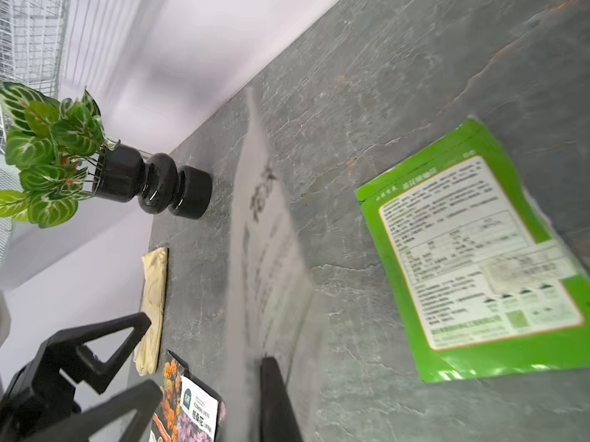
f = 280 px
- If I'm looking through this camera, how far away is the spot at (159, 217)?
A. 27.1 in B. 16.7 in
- A. 27.1 in
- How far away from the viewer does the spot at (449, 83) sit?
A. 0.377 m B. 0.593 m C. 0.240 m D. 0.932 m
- C. 0.240 m
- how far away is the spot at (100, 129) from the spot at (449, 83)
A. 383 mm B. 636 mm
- A. 383 mm
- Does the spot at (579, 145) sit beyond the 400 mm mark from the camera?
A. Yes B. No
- B. No
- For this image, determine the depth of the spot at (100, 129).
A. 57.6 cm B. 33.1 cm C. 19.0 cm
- B. 33.1 cm
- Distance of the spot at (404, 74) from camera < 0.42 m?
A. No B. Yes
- B. Yes
